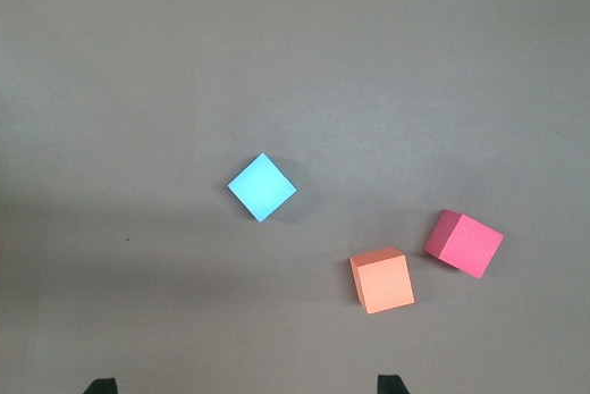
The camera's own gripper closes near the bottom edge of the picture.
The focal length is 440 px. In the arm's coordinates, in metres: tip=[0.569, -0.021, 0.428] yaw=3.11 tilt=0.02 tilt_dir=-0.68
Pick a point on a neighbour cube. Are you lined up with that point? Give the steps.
Neighbour cube: at (381, 274)
Going straight down, the gripper lands at: (271, 235)
Gap right in the picture ≈ 0.135 m
Gap up in the picture ≈ -0.042 m
Picture right, in the arm's axes = (cos(yaw), sin(yaw)) = (cos(3.11), sin(3.11)) = (-1.000, 0.032)
Picture up, in the arm's axes = (-sin(yaw), cos(yaw)) = (-0.032, -1.000)
Move = gap right × picture right + gap up × picture up = 0.135 × (-1.000, 0.032) + (-0.042) × (-0.032, -1.000) = (-0.134, 0.046) m
Goal = tip + move = (0.569, -0.021) + (-0.134, 0.046) = (0.435, 0.025) m
Distance to move = √((-0.134)² + 0.046²) = 0.142 m
Lined up (within 0.02 m)? 0.142 ≥ 0.02, so no
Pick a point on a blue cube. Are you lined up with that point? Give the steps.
Blue cube: at (260, 187)
Going straight down, the gripper lands at: (271, 235)
Gap right in the picture ≈ -0.011 m
Gap up in the picture ≈ 0.066 m
Picture right, in the arm's axes = (cos(yaw), sin(yaw)) = (cos(3.11), sin(3.11)) = (-1.000, 0.032)
Picture up, in the arm's axes = (-sin(yaw), cos(yaw)) = (-0.032, -1.000)
Move = gap right × picture right + gap up × picture up = -0.011 × (-1.000, 0.032) + 0.066 × (-0.032, -1.000) = (0.009, -0.066) m
Goal = tip + move = (0.569, -0.021) + (0.009, -0.066) = (0.578, -0.087) m
Distance to move = √(0.009² + (-0.066)²) = 0.067 m
Lined up (within 0.02 m)? 0.067 ≥ 0.02, so no
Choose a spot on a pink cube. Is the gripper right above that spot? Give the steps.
Pink cube: at (462, 242)
Going straight down, the gripper lands at: (271, 235)
Gap right in the picture ≈ 0.235 m
Gap up in the picture ≈ -0.005 m
Picture right, in the arm's axes = (cos(yaw), sin(yaw)) = (cos(3.11), sin(3.11)) = (-1.000, 0.032)
Picture up, in the arm's axes = (-sin(yaw), cos(yaw)) = (-0.032, -1.000)
Move = gap right × picture right + gap up × picture up = 0.235 × (-1.000, 0.032) + (-0.005) × (-0.032, -1.000) = (-0.235, 0.013) m
Goal = tip + move = (0.569, -0.021) + (-0.235, 0.013) = (0.334, -0.008) m
Distance to move = √((-0.235)² + 0.013²) = 0.235 m
Lined up (within 0.02 m)? 0.235 ≥ 0.02, so no
